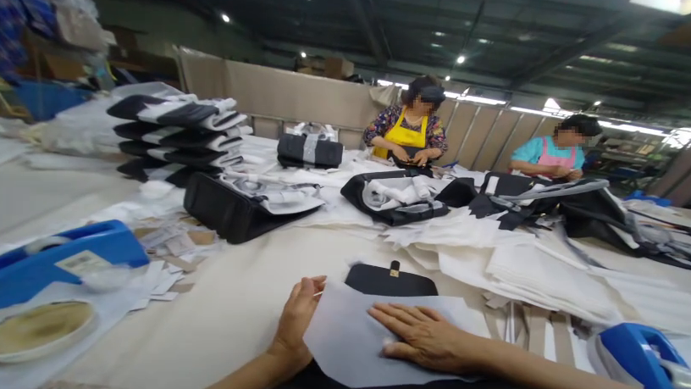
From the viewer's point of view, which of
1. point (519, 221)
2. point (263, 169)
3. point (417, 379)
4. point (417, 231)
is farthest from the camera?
point (263, 169)

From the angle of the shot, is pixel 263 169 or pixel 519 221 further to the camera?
pixel 263 169

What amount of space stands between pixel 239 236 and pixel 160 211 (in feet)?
0.834

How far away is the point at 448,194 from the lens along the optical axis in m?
0.901

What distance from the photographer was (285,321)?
306 mm

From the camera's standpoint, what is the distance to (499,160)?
310.2 cm

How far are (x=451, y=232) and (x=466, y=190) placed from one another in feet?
1.332

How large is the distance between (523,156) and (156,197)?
78.70 inches

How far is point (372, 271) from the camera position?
537 millimetres

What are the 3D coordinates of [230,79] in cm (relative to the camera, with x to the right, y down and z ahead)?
(-115.4, -155.3, 317.5)

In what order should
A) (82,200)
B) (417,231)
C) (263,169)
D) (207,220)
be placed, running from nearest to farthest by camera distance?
(417,231) < (207,220) < (82,200) < (263,169)

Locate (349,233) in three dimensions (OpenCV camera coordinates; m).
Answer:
(0.013, 0.135, 0.681)

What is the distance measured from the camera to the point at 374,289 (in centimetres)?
46.1

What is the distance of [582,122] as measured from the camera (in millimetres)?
1475

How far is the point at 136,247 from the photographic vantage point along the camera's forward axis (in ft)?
1.669

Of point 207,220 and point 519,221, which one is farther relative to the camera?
point 519,221

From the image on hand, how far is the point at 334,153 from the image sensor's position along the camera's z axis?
1.189 meters

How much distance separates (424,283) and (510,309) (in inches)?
7.02

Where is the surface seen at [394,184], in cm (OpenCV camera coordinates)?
(15.2, -3.6, 78.8)

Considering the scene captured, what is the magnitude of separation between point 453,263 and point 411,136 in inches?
52.01

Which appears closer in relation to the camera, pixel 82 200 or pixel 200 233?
pixel 200 233

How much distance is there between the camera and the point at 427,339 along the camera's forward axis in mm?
286

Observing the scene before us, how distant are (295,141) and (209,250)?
0.753 meters
